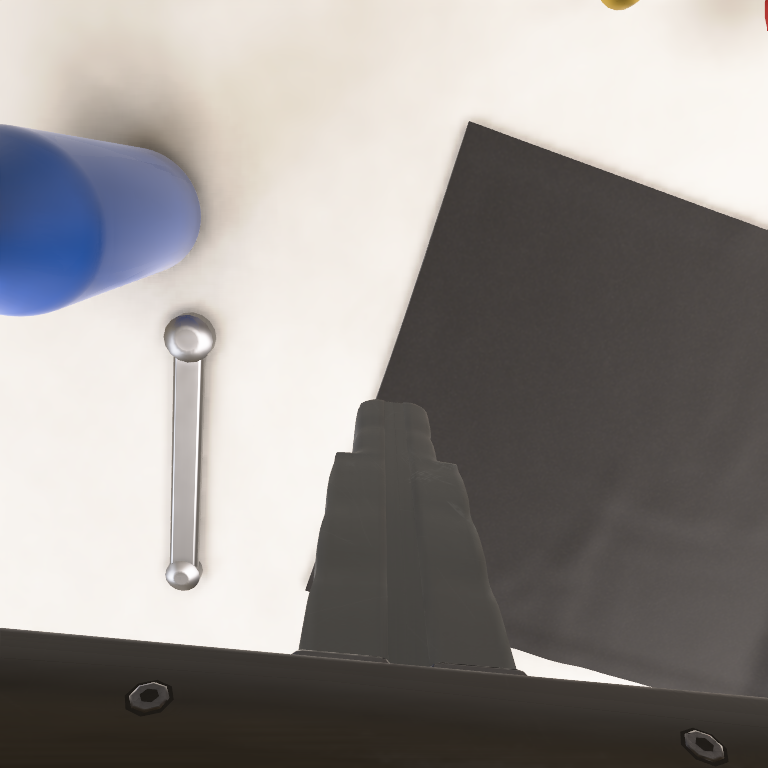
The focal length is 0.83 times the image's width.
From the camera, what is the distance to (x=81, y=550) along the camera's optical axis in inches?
16.37

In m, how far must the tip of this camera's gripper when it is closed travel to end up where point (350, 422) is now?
0.18

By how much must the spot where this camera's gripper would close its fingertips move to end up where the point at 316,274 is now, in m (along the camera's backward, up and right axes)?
(-0.158, 0.079, -0.040)

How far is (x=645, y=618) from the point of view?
42.9cm

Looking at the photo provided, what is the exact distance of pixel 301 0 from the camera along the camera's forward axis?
326 mm

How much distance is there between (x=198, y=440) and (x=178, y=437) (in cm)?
1.2

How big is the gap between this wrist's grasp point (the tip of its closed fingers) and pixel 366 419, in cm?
2.4

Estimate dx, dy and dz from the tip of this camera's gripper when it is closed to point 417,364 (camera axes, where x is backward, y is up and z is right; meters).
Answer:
(-0.169, 0.028, 0.018)

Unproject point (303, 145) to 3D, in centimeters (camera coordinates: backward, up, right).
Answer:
(-34.6, 12.8, -4.3)

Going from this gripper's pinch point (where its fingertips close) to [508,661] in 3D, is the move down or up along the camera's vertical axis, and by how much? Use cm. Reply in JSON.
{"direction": "down", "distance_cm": 2.3}

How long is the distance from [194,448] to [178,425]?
0.055 feet

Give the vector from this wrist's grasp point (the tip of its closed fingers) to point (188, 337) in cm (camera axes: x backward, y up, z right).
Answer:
(-15.7, 4.3, -11.2)

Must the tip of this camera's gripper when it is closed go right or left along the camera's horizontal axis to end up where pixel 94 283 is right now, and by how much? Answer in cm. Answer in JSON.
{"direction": "left", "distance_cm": 10.8}

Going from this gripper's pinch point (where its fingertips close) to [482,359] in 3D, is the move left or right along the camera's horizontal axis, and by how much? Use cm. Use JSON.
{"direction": "right", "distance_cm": 5.6}

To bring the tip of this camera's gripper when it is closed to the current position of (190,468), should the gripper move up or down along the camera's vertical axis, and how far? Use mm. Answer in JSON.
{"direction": "down", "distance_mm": 34}

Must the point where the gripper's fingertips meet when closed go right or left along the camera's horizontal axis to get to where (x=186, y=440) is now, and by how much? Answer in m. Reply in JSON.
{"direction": "left", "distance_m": 0.120}

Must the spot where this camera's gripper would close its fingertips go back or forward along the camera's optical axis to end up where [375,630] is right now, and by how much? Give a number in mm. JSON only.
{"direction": "back", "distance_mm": 112}

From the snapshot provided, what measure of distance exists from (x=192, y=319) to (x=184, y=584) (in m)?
0.17

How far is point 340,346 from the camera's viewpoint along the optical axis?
0.38 m

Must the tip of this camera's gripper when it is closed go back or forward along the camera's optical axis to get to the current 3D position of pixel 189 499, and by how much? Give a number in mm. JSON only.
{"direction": "forward", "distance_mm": 189}
